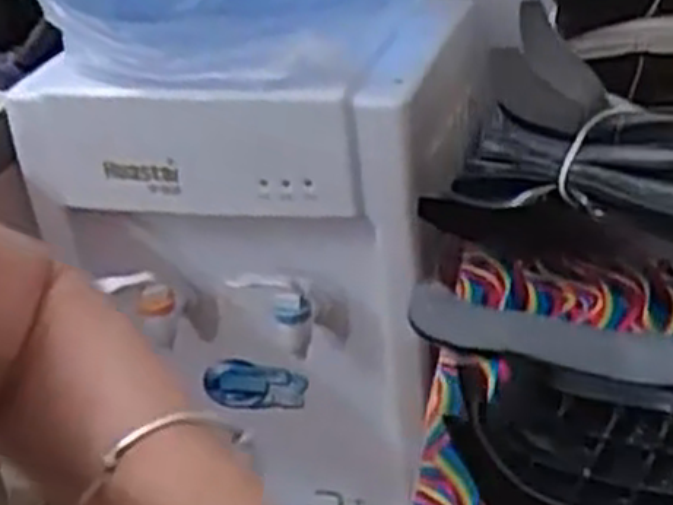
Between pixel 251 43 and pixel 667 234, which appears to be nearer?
pixel 667 234

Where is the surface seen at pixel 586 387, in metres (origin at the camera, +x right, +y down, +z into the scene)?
(0.113, 0.062, 0.502)

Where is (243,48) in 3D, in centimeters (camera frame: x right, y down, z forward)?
(-5.8, -12.7, 71.4)

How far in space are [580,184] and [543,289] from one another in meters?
0.069

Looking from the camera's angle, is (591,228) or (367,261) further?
(367,261)

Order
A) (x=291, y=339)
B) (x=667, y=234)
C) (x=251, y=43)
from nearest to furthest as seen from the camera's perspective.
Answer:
(x=667, y=234) → (x=251, y=43) → (x=291, y=339)

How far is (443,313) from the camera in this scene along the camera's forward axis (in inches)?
24.91

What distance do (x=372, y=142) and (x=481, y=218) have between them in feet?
0.328

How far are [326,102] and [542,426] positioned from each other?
0.295 meters

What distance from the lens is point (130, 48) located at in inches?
29.17

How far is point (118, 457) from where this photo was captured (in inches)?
13.91

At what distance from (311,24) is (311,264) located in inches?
6.71

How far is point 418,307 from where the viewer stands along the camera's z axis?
64.4 cm

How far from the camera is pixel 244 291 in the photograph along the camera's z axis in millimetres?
791

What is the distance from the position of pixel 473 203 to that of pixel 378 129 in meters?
0.100

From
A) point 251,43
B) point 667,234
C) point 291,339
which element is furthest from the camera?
point 291,339

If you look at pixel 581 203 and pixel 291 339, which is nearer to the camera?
pixel 581 203

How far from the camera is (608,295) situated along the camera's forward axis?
2.102 ft

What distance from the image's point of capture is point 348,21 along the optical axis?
72.6cm

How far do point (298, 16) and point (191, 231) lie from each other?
7.04 inches

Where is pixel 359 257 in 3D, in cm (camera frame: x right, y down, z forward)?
(1.6, 0.4, 77.1)

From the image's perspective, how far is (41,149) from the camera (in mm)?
807

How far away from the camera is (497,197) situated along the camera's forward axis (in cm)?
64.9
